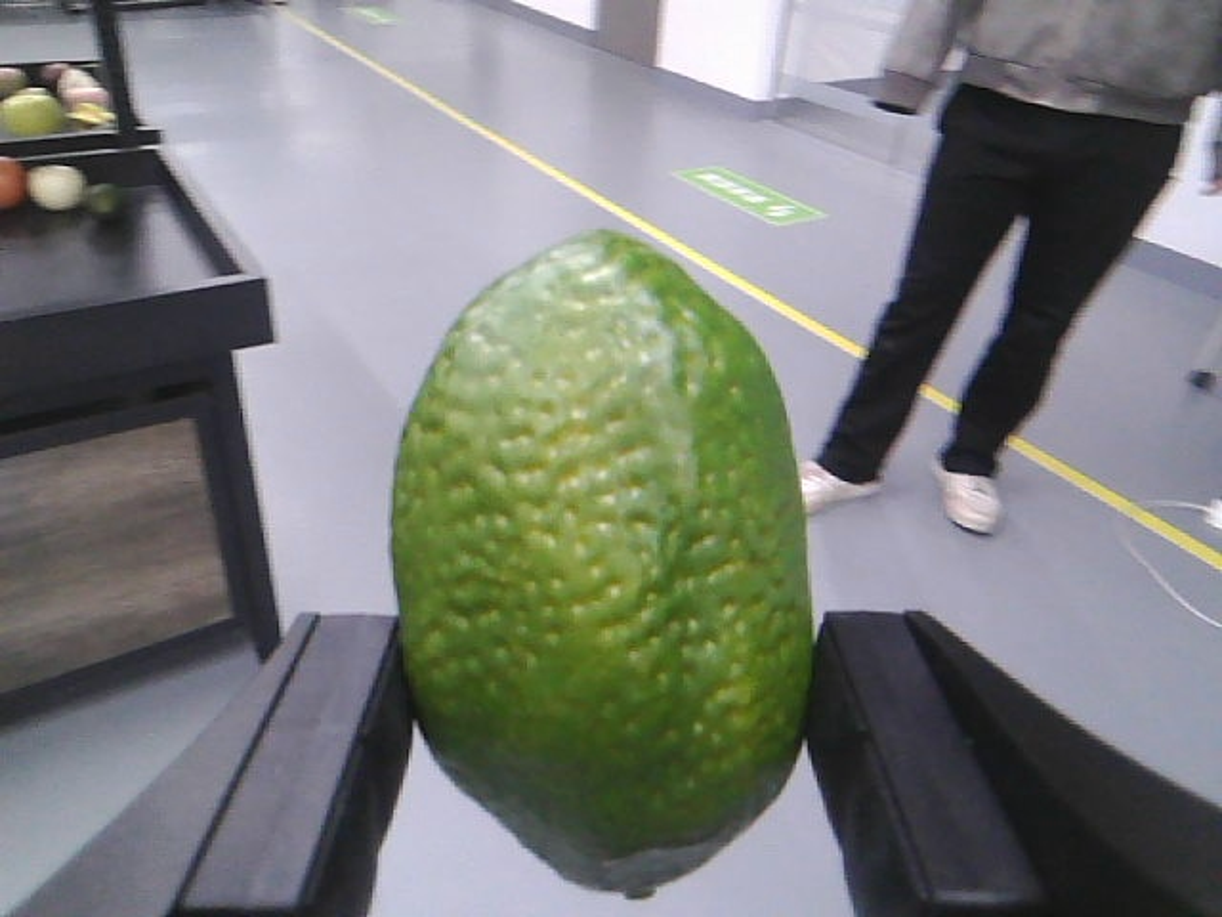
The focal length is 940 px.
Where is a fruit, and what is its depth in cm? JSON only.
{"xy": [600, 526], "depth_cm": 10.7}
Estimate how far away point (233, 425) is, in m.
1.38
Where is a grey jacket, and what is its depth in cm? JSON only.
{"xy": [1127, 58], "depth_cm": 156.8}
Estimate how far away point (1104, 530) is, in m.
2.13
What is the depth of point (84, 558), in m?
1.38
